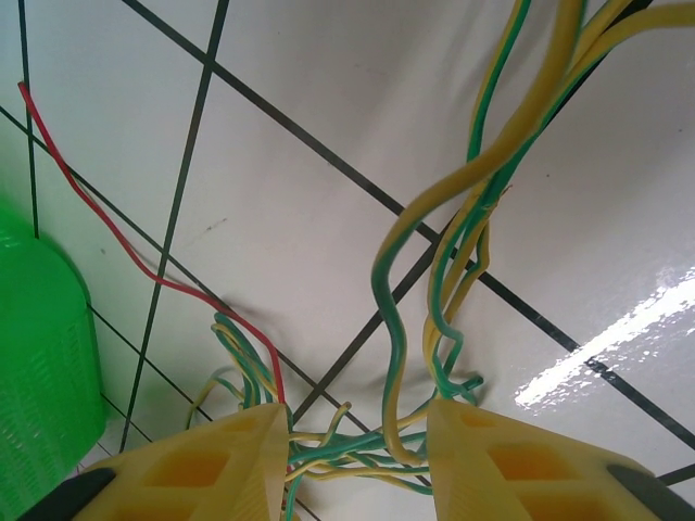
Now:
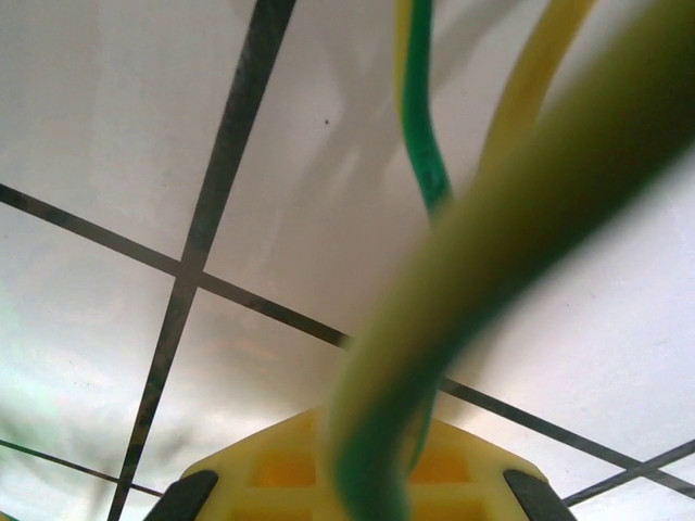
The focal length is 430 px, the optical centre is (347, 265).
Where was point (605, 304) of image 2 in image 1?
[691, 307]
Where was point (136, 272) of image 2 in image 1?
[415, 236]
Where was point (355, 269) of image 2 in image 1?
[539, 256]
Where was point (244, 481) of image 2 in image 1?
on the gripper
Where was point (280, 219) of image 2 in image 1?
[508, 220]
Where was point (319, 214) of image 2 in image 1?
[530, 221]
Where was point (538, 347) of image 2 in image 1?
[642, 331]
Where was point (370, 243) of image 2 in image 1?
[553, 242]
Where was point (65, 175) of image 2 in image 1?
[407, 179]
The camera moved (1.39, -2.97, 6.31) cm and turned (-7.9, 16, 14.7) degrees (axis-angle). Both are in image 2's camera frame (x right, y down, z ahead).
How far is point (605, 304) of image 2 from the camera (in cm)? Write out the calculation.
In image 1: (691, 307)
Lens distortion: small
Without the rotation = (691, 307) rotated by (7.9, -16, -14.7) degrees = (522, 184)
Shift in y = 184 - 304 = -120 px
Pixels from centre = 184 - 265 = -81 px
Depth = (focal length * move down - pixels from centre * move ahead) / shift = (430 * (-2.97) - (-81) * 6.31) / (-120) = (-1277.1 - (-511.11)) / (-120) = -765.99 / (-120) = 6.4 cm
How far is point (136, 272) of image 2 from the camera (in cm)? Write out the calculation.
In image 1: (415, 236)
Lens distortion: small
Without the rotation = (415, 236) rotated by (7.9, -16, -14.7) degrees = (278, 175)
Shift in x = 278 - 136 = 142 px
Pixels from centre = 278 - 347 = -69 px
Depth = (focal length * move right - pixels from centre * move ahead) / shift = (430 * 1.39 - (-69) * 6.31) / 142 = (597.7 - (-435.39)) / 142 = 1033.09 / 142 = 7.3 cm
